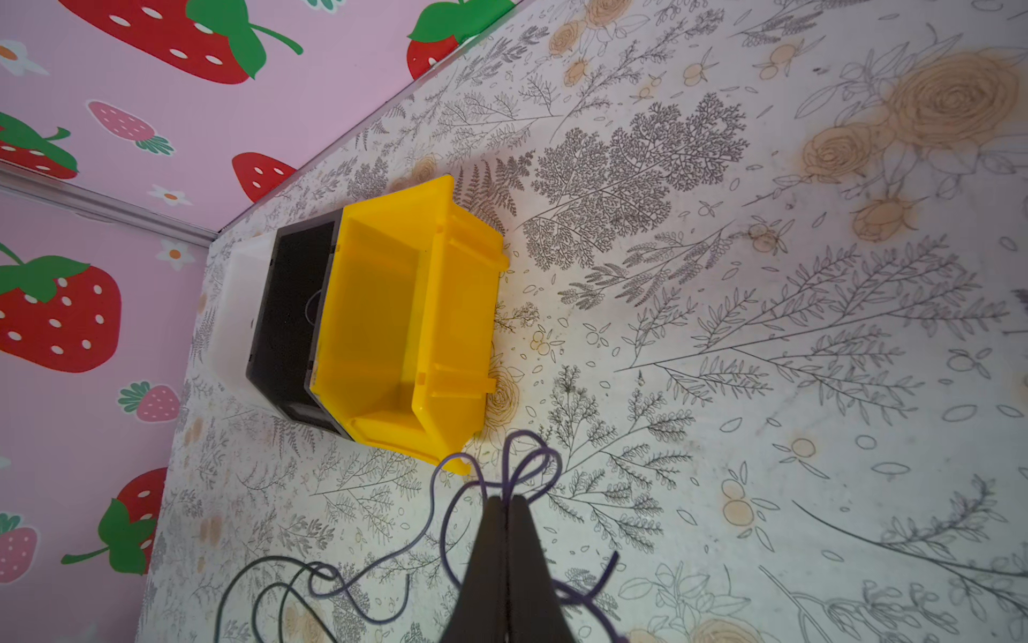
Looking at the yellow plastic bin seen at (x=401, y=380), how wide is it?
135 millimetres or so.
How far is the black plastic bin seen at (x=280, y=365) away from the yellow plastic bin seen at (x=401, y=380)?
Somewhere around 135 millimetres.
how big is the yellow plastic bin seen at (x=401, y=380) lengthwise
About 192 millimetres, I think.
